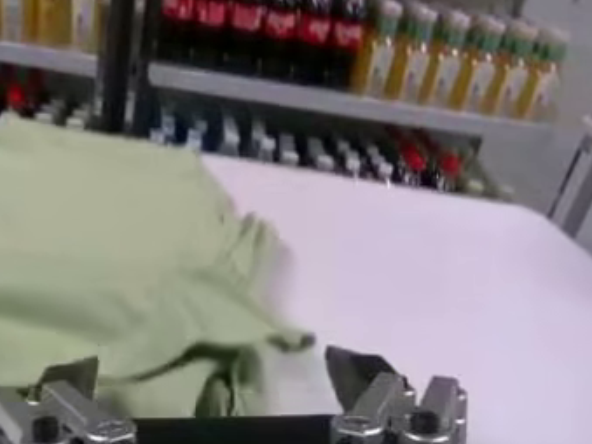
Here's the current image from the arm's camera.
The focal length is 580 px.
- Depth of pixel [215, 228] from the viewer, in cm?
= 40.8
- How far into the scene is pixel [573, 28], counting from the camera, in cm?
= 135.8
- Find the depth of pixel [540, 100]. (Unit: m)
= 1.335
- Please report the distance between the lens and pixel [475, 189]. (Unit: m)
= 1.377
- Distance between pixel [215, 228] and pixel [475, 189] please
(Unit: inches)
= 42.2
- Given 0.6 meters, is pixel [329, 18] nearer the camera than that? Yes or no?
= no
